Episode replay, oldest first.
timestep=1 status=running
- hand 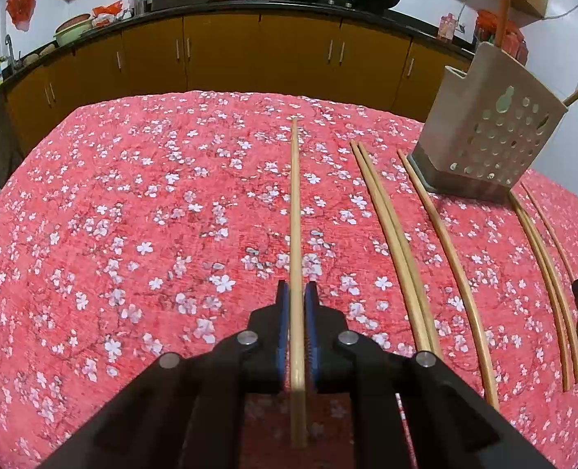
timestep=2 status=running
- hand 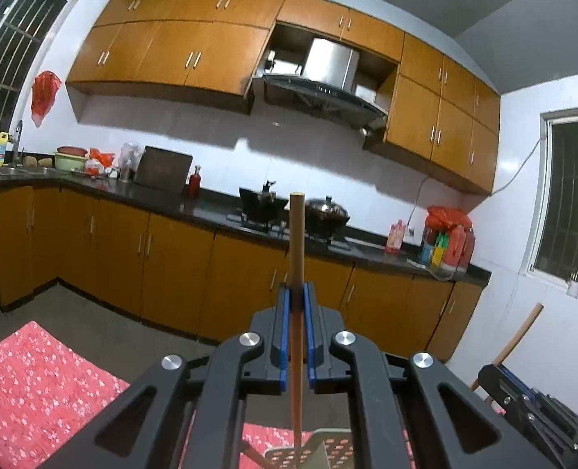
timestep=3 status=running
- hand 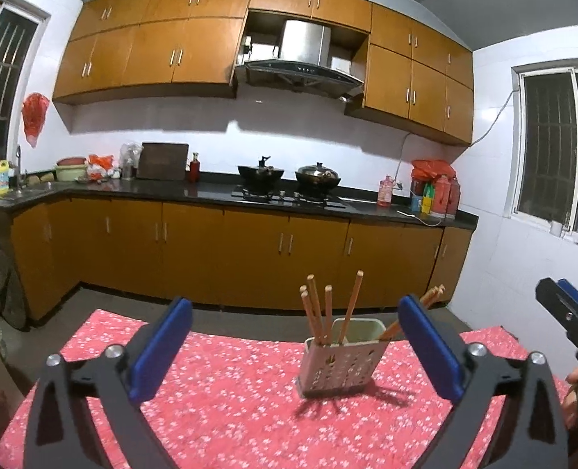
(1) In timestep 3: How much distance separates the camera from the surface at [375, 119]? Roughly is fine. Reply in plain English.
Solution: It's about 72 inches away.
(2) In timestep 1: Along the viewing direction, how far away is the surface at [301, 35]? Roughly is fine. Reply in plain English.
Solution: Roughly 36 inches.
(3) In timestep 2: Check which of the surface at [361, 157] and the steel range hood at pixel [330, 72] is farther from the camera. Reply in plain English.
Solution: I think the surface at [361, 157].
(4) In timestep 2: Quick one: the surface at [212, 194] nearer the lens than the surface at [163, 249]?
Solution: no
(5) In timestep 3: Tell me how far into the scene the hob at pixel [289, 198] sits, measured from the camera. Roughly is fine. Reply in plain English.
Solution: 63 inches.
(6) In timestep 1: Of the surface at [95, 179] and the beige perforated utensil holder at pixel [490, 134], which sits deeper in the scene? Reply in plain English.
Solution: The more distant is the surface at [95, 179].
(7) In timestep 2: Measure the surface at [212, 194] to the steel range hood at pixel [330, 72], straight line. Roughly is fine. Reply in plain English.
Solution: They're about 46 inches apart.
